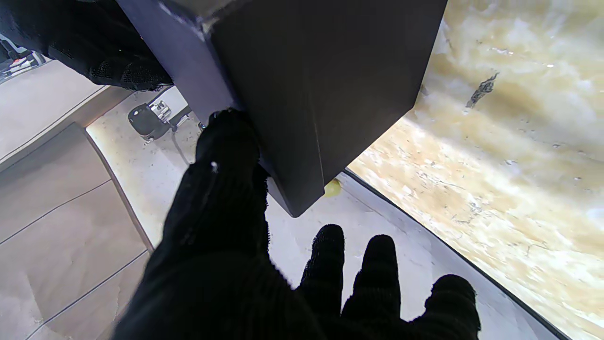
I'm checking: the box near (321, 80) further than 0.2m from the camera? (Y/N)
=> N.
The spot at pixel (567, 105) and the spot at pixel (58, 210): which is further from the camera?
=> The spot at pixel (58, 210).
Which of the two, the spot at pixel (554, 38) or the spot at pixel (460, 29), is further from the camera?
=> The spot at pixel (460, 29).
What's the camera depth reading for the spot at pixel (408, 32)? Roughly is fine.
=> Approx. 0.15m.
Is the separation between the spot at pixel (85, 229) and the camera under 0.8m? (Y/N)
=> Y.
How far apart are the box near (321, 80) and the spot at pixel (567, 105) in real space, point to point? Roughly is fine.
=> Approx. 0.15m.
